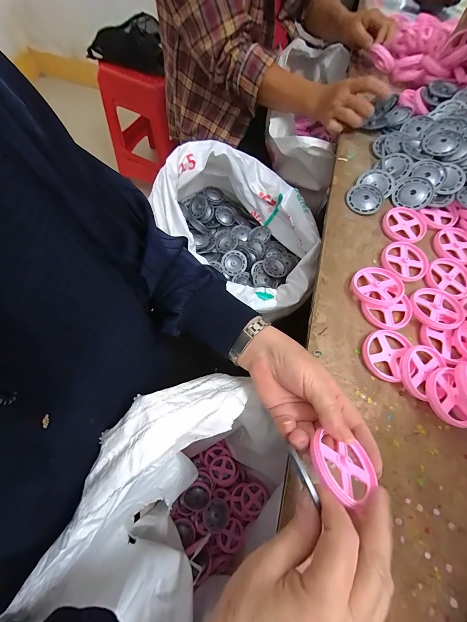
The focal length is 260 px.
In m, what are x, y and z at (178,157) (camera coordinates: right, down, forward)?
(-0.117, -0.325, 0.554)

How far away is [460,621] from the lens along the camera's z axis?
0.242 metres

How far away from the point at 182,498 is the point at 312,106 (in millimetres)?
903

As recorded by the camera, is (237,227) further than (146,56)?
No

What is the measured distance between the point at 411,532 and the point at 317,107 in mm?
668

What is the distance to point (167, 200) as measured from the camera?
1.700 ft

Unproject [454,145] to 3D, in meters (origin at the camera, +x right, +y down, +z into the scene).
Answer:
(0.371, -0.279, 0.439)

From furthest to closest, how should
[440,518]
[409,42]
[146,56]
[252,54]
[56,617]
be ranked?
[146,56] > [409,42] > [252,54] > [440,518] > [56,617]

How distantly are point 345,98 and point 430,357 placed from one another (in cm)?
46.3

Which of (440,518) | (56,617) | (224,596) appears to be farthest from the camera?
(440,518)

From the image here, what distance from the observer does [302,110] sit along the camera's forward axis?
53.5 cm

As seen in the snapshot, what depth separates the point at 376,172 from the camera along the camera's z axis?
1.450 ft

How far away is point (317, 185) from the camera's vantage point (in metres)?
0.647

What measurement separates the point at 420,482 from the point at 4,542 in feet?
1.308

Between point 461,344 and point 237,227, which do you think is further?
point 237,227

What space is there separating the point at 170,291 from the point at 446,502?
37.6cm

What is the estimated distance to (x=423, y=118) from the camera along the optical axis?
0.479 m

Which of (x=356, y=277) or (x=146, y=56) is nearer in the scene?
(x=356, y=277)

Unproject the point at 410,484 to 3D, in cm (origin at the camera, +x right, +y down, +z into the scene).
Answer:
(19.1, 18.7, 28.2)

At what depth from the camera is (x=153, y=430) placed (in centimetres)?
24.4

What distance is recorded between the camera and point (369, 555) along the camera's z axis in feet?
0.544

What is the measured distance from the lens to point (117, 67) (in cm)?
87.9

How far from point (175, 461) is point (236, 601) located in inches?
6.29
